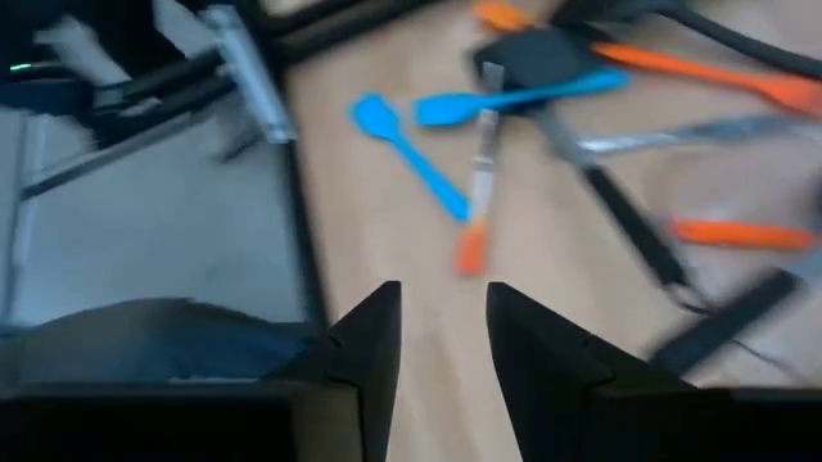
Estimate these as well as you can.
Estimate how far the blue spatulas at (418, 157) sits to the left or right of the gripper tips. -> Maybe 0.2 cm left.
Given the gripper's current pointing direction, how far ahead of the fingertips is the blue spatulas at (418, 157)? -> 33.3 cm forward.
